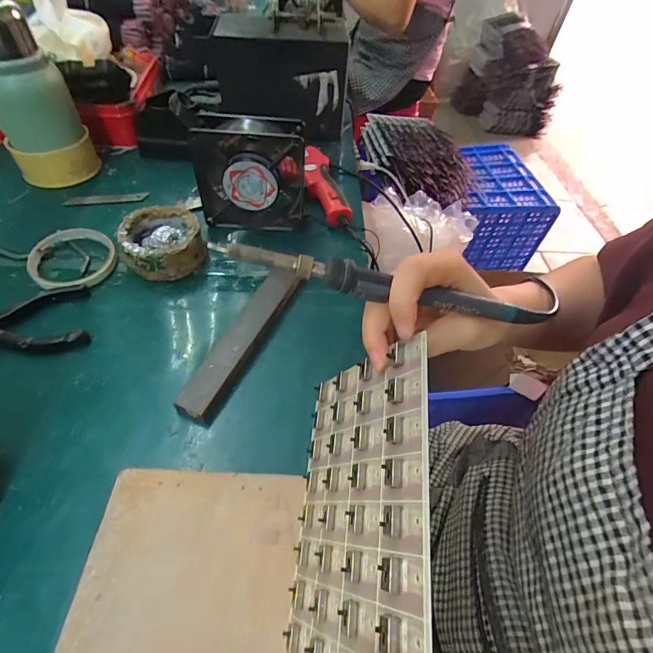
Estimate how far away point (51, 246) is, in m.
0.41
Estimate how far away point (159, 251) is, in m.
0.41
